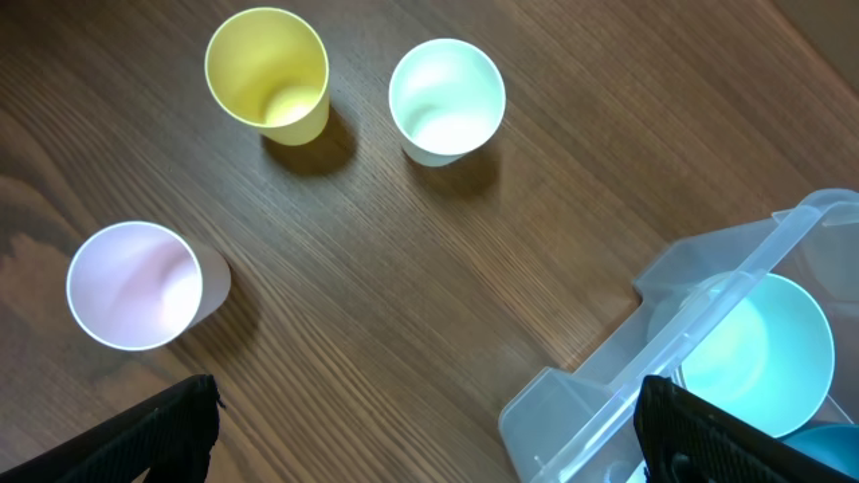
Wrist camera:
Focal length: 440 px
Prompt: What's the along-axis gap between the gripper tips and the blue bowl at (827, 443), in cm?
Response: 15.1 centimeters

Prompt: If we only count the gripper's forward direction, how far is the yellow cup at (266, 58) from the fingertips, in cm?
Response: 27.1 centimeters

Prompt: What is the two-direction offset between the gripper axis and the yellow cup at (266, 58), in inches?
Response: left 4.7 inches; up 2.1 inches

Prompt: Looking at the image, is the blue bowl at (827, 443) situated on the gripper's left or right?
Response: right

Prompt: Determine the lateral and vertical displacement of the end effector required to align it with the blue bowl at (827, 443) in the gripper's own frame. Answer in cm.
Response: right 29.4 centimeters; down 20.1 centimeters

